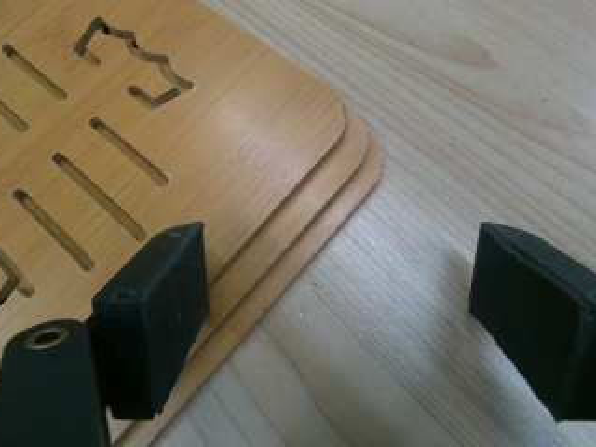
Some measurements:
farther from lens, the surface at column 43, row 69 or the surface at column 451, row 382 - The surface at column 43, row 69.
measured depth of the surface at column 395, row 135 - 4.9 in.
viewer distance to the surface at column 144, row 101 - 5.1 in.
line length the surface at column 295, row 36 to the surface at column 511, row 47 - 2.8 in.
